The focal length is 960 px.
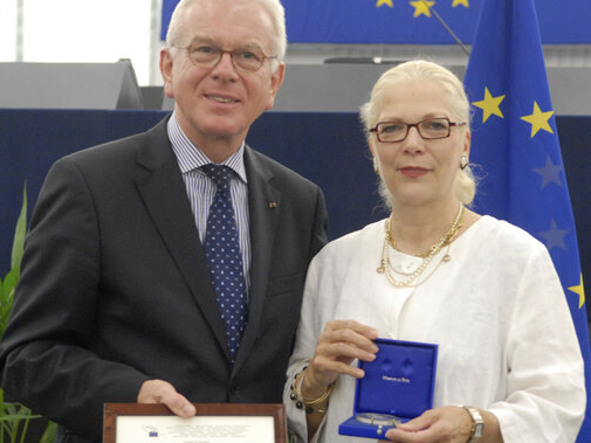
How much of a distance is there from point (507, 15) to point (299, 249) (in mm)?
1288

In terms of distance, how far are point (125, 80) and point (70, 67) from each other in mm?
283

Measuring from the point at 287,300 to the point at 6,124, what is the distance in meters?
2.27

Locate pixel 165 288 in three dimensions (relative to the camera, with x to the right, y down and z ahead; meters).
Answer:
(-0.23, 0.12, 1.71)

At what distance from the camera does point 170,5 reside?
7.98 m

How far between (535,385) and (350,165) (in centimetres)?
203

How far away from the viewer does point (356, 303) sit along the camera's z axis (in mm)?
1833

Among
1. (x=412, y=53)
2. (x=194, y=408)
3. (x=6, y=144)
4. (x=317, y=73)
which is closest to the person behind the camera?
(x=194, y=408)

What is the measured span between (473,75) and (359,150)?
2.87 ft

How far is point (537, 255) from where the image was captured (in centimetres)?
176

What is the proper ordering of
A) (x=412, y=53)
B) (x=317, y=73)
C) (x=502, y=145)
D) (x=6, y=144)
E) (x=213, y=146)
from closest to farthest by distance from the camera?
(x=213, y=146)
(x=502, y=145)
(x=6, y=144)
(x=317, y=73)
(x=412, y=53)

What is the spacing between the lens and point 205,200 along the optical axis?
1.85 m

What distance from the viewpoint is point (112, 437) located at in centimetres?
149

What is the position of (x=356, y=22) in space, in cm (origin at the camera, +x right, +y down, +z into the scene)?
(50, -163, 788)

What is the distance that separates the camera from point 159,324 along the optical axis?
1.69 meters

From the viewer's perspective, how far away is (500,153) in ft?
9.21

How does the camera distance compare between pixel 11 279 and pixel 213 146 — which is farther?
pixel 11 279

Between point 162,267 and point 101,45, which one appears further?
point 101,45

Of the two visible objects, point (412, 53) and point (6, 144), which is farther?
point (412, 53)

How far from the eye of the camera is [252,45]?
1829mm

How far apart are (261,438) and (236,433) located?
1.6 inches

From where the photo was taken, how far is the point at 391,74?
1871 mm

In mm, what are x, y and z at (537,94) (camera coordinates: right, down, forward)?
(692, -364, 2729)
